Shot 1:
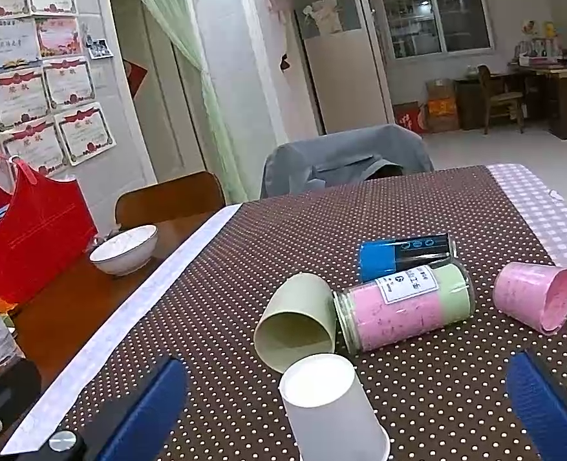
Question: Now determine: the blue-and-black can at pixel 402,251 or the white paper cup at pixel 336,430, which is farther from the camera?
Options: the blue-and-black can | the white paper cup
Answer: the blue-and-black can

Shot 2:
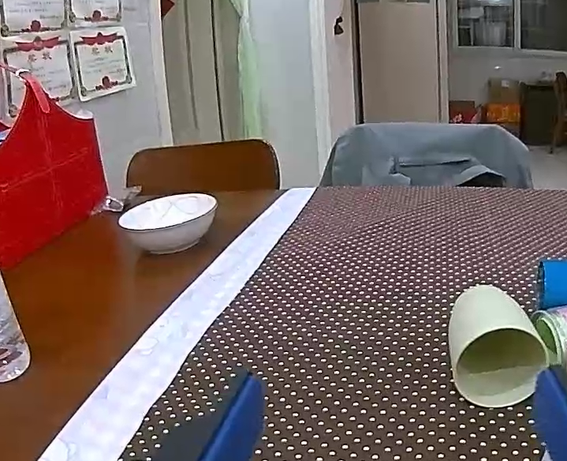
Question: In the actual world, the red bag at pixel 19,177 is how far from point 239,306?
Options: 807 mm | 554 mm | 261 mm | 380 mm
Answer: 554 mm

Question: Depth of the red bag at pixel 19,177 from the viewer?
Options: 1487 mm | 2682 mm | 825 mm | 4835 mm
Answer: 825 mm

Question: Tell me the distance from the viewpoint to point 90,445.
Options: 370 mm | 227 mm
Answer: 370 mm

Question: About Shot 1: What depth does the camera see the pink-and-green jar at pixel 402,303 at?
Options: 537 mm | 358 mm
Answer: 358 mm

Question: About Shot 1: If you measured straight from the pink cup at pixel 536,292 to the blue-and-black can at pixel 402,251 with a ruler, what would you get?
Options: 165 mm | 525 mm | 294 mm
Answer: 165 mm

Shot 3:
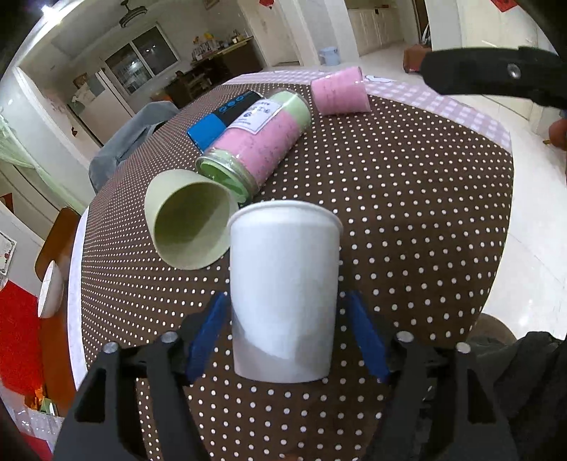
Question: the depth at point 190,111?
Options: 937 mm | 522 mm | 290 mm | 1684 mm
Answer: 522 mm

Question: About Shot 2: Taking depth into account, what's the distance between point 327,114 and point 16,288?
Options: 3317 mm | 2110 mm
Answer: 2110 mm

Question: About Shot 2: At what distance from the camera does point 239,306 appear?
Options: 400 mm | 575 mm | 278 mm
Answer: 575 mm

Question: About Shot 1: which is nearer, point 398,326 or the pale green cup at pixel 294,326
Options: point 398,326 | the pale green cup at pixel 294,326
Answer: point 398,326

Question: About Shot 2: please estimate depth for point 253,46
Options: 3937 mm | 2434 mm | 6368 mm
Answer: 2434 mm

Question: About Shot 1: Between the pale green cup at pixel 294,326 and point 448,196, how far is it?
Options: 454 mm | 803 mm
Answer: 454 mm

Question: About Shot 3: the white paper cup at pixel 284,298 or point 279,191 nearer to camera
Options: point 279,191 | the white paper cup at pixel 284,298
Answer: the white paper cup at pixel 284,298

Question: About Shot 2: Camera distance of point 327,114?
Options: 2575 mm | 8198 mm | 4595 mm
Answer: 2575 mm

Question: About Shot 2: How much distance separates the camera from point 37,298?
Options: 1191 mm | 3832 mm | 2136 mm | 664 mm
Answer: 664 mm

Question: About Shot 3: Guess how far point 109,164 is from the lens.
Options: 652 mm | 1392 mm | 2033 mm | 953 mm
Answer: 652 mm

